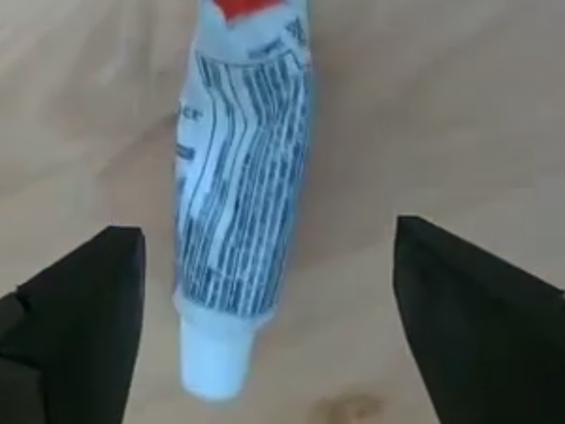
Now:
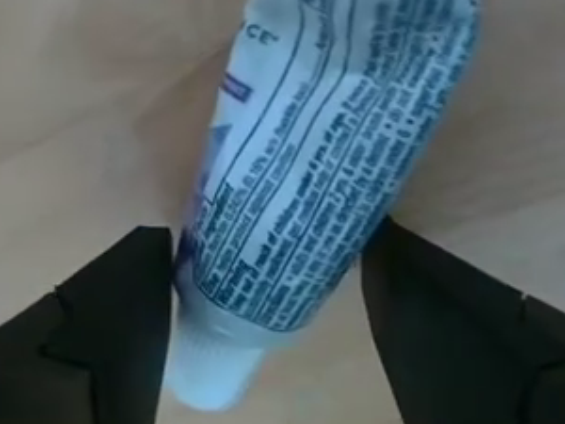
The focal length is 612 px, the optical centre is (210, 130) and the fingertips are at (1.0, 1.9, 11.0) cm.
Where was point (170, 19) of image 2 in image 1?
[123, 100]
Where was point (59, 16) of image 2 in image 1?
[50, 94]
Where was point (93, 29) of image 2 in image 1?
[71, 103]
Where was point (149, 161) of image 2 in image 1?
[110, 197]
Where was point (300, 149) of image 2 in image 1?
[230, 181]
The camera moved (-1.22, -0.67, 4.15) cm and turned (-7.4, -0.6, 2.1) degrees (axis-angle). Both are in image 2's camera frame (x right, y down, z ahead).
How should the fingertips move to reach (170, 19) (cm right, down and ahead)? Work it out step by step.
Same point in image 1: (123, 100)
Lens distortion: small
Without the rotation = (123, 100) rotated by (7.4, 0.6, -2.1) degrees = (126, 23)
Disparity in x = 126 - 170 = -44 px
Pixels from centre = 126 - 210 = -84 px
Depth = (focal length * move right - pixels from centre * move ahead) / disparity = (612 * (-1.22) - (-84) * 4.15) / (-44) = (-746.64 - (-348.6)) / (-44) = -398.04 / (-44) = 9.0 cm
Right of the camera = (x - centre x) * depth / focal length = (170 - 210) * 9.0 / 612 = -0.6 cm
Down from the camera = (y - centre y) * depth / focal length = (19 - 130) * 9.0 / 612 = -1.6 cm
Offset = (right, down, depth) - fingertips = (-0.6, -1.6, 9.0) - (1.0, 1.9, 11.0) = (-1.6, -3.5, -2.0) cm
Between the fingers? no
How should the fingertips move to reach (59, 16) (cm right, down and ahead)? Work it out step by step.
Same point in image 1: (50, 94)
Lens distortion: small
Without the rotation = (50, 94) rotated by (7.4, 0.6, -2.1) degrees = (52, 20)
Disparity in x = 52 - 59 = -7 px, too small to triangulate
Depth by eye ≈ 9.6 cm
Right of the camera = (x - centre x) * depth / focal length = (59 - 210) * 9.6 / 612 = -2.4 cm
Down from the camera = (y - centre y) * depth / focal length = (16 - 130) * 9.6 / 612 = -1.8 cm
Offset = (right, down, depth) - fingertips = (-2.4, -1.8, 9.6) - (1.0, 1.9, 11.0) = (-3.4, -3.7, -1.4) cm
Between the fingers? no
